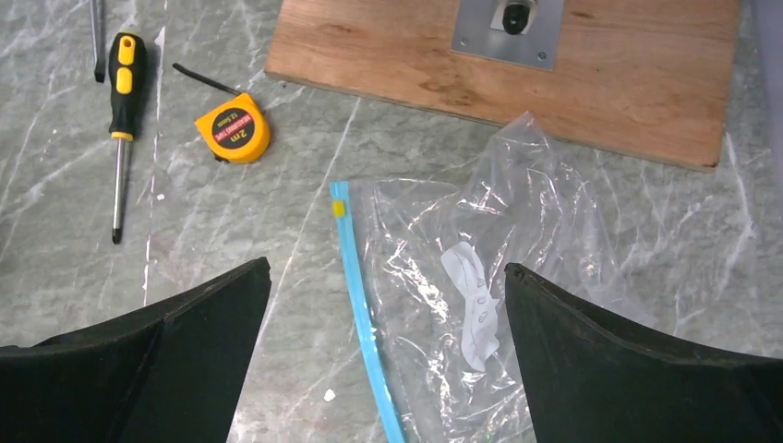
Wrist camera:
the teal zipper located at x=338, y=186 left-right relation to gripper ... Left
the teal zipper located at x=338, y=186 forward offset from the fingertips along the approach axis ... 16.8 centimeters
